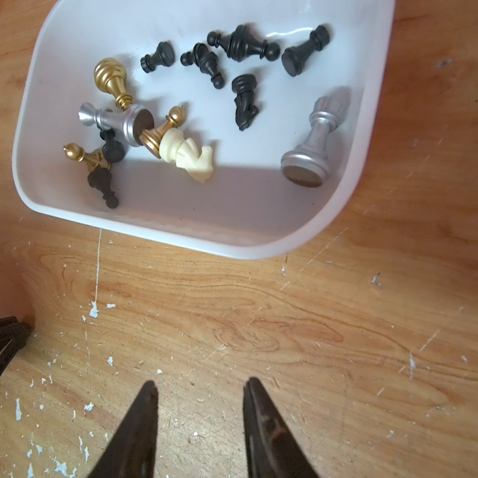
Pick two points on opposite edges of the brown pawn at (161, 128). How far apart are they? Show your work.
Physical size ≈ 4.0 cm
Opposite edges: (148, 148), (177, 106)
Apparent size = √((177 - 148)² + (148 - 106)²) = 51 px
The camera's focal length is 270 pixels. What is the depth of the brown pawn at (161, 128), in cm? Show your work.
Depth = focal length × physical size / apparent size = 270 × 4.0 / 51 = 21.2 cm
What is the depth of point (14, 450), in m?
0.28
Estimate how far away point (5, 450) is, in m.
0.28
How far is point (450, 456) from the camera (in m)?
0.14
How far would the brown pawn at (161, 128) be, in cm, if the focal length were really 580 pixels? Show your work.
Depth = focal length × physical size / apparent size = 580 × 4.0 / 51 = 45.5 cm
